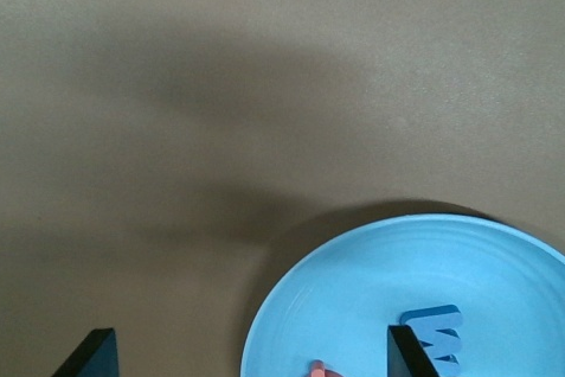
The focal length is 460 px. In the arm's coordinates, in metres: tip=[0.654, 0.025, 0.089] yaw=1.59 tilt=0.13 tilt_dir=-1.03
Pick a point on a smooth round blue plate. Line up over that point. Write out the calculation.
Smooth round blue plate: pixel (539, 332)
Going straight down, the gripper lands at: (281, 243)
Error right in the picture ≈ 0.139 m
Error up in the picture ≈ -0.045 m
Picture right, in the arm's axes = (cos(yaw), sin(yaw)) = (cos(1.59), sin(1.59)) = (-0.019, 1.000)
Picture up, in the arm's axes = (-sin(yaw), cos(yaw)) = (-1.000, -0.019)
Move = error right × picture right + error up × picture up = 0.139 × (-0.019, 1.000) + (-0.045) × (-1.000, -0.019) = (0.042, 0.140) m
New position = tip + move = (0.654, 0.025) + (0.042, 0.140) = (0.696, 0.165) m
Length of the move = √(0.042² + 0.140²) = 0.146 m
Already lined up (within 0.02 m)? 0.146 ≥ 0.02, so no
